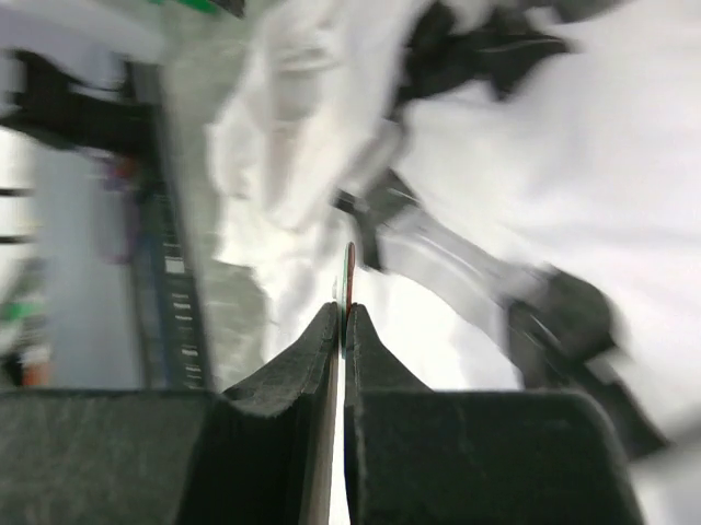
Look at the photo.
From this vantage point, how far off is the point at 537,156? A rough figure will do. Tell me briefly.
The depth at the point at 537,156 is 228 mm.
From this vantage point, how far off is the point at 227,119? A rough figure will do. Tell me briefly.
The depth at the point at 227,119 is 348 mm.
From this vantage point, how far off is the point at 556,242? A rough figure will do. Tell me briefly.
The depth at the point at 556,242 is 218 mm.
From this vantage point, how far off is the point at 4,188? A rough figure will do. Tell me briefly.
The depth at the point at 4,188 is 1337 mm.
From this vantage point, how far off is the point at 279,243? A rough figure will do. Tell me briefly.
The depth at the point at 279,243 is 340 mm.
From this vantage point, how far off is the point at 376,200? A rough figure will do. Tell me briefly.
The depth at the point at 376,200 is 292 mm.
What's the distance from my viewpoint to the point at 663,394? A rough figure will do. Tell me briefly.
The point at 663,394 is at a depth of 185 mm.
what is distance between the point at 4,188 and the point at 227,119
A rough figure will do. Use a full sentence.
The straight-line distance between the point at 4,188 and the point at 227,119 is 1415 mm.
